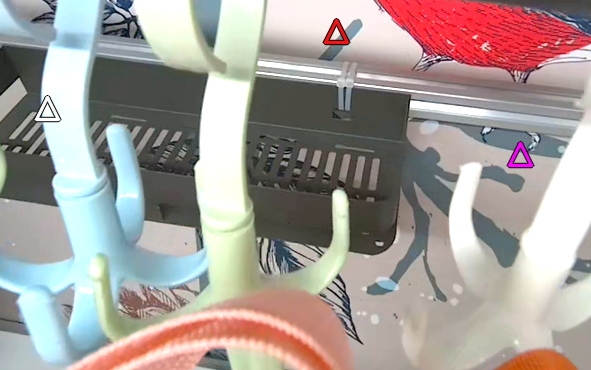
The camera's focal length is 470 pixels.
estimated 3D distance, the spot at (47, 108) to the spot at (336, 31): 0.357 metres.
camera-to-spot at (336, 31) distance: 0.462 metres.
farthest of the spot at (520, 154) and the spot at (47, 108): The spot at (520, 154).
